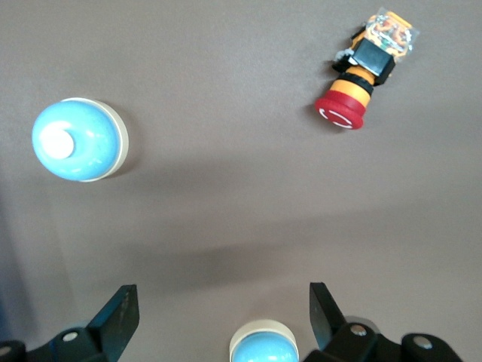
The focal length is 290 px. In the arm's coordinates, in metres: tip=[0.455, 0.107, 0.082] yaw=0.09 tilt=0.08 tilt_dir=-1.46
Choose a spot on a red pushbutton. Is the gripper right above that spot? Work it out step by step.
Red pushbutton: at (337, 107)
Going straight down, the gripper lands at: (228, 231)
Error right in the picture ≈ 0.077 m
Error up in the picture ≈ 0.100 m
Picture right, in the arm's axes = (cos(yaw), sin(yaw)) = (cos(0.09), sin(0.09)) = (0.996, 0.090)
Picture up, in the arm's axes = (-sin(yaw), cos(yaw)) = (-0.090, 0.996)
Move = error right * picture right + error up * picture up = 0.077 * (0.996, 0.090) + 0.100 * (-0.090, 0.996) = (0.068, 0.107) m
Goal = tip + move = (0.455, 0.107) + (0.068, 0.107) = (0.523, 0.214) m
Length of the move = sqrt(0.068^2 + 0.107^2) = 0.127 m
Lined up (within 0.02 m)? 0.127 >= 0.02, so no
